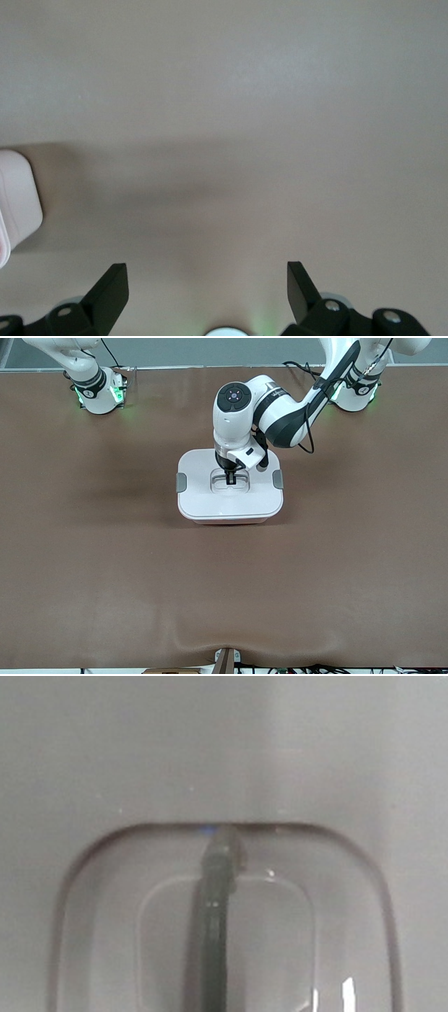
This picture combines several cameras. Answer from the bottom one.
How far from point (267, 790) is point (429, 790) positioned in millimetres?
46

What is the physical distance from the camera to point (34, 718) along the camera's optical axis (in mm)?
175

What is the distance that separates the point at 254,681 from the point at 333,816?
0.043m

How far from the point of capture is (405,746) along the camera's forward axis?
17.3 centimetres

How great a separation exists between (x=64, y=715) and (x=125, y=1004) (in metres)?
0.083

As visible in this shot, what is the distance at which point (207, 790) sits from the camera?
0.576 feet

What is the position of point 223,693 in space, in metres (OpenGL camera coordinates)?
(0.000, 0.041, -0.172)

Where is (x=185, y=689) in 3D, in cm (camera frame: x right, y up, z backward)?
(-1.0, 4.1, -17.3)

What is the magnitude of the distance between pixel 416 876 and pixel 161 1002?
8.2 cm

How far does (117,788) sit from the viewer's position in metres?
0.176

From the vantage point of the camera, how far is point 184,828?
0.583 feet

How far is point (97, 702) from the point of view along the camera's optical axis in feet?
0.570

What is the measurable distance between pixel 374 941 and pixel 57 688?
0.371 ft

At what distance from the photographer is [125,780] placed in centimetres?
17.6

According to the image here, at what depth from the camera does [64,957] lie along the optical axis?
0.183m

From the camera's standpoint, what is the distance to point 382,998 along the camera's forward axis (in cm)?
18.1

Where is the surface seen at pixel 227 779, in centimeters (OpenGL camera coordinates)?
(0.1, 1.8, -17.5)

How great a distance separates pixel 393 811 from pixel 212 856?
0.173 feet
